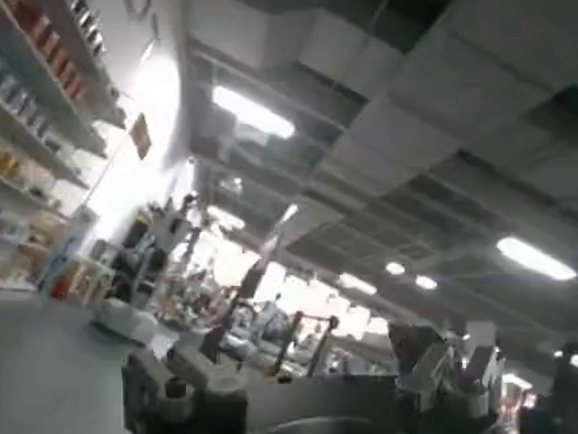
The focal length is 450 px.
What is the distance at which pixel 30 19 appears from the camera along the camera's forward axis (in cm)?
240.0

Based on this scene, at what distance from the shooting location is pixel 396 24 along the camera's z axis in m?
4.711

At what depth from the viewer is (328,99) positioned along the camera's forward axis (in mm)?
6368

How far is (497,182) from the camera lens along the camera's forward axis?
19.820 ft

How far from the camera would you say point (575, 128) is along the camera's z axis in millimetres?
4501

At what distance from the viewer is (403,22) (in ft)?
15.330

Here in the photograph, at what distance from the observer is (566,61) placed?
128.57 inches

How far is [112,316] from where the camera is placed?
4.738 m
